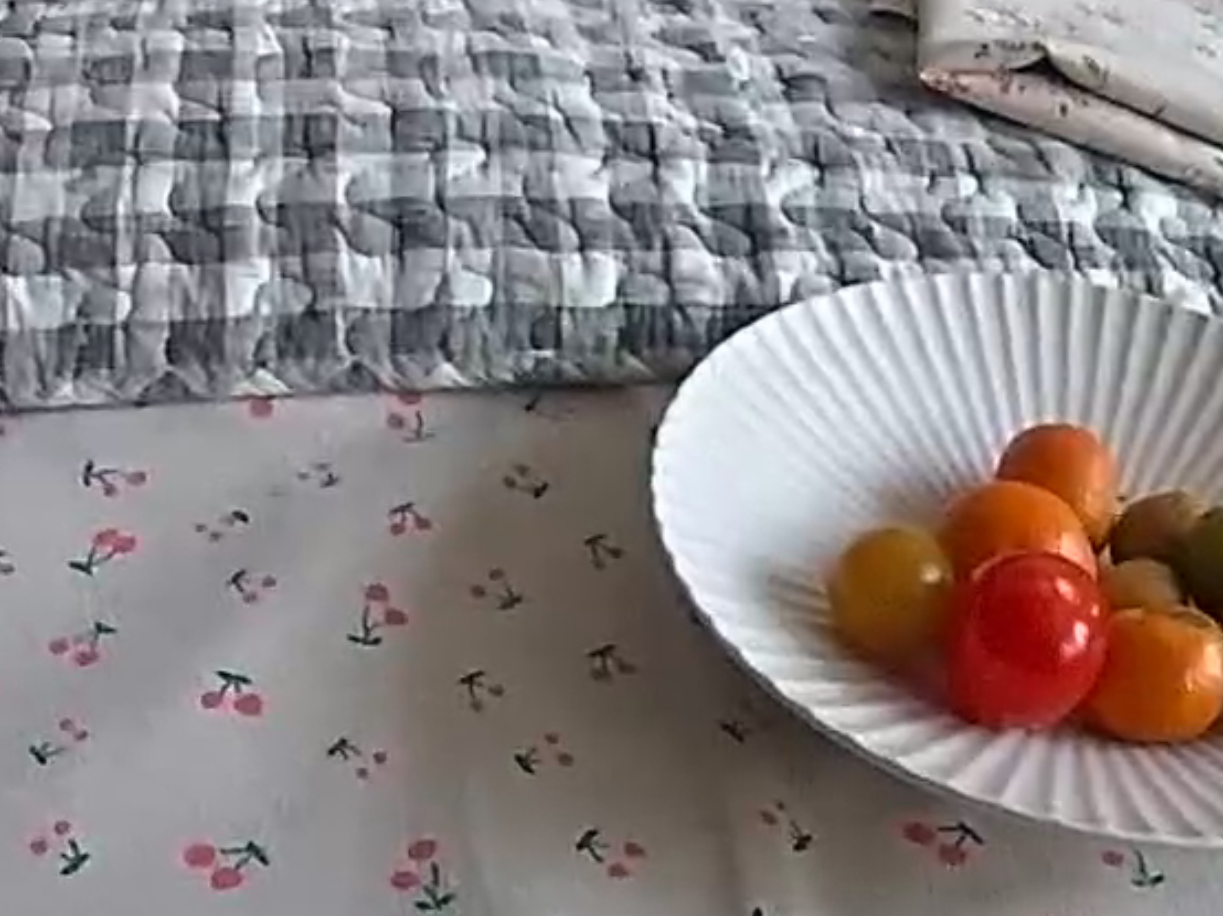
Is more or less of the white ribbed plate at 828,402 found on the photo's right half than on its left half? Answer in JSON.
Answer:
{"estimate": "more"}
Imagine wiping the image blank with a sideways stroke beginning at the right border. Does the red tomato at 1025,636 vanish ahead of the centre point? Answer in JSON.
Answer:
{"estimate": "yes"}
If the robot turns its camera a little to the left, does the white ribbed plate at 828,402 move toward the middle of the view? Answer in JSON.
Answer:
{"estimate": "no"}
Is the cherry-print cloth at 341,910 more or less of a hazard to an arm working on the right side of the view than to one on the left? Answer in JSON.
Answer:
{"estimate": "less"}
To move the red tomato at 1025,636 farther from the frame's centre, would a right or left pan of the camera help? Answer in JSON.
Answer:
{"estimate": "left"}
